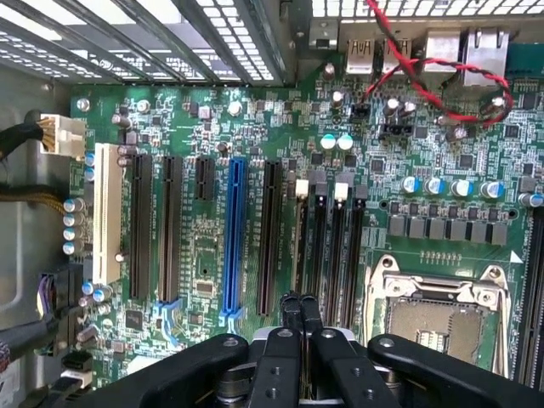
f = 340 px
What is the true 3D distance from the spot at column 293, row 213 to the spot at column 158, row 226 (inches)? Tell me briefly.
Looks like 3.4 inches.
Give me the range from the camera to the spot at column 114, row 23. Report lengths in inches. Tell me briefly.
Maybe 4.9 inches.
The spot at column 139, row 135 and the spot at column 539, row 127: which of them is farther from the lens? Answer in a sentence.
The more distant is the spot at column 139, row 135.
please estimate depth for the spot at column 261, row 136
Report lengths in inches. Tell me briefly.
Estimated at 7.7 inches.
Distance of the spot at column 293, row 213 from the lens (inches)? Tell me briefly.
Looks like 7.7 inches.
